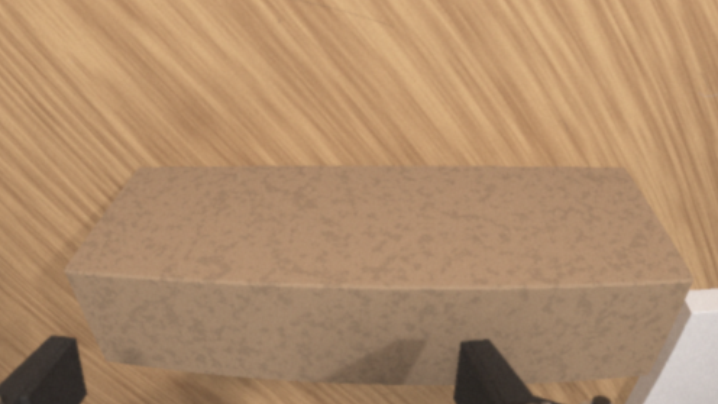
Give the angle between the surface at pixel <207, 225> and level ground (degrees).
90
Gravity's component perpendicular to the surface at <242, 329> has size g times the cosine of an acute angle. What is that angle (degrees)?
0
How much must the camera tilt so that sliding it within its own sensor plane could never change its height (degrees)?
34
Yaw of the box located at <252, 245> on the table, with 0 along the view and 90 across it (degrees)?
84
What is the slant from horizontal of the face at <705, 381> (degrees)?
0
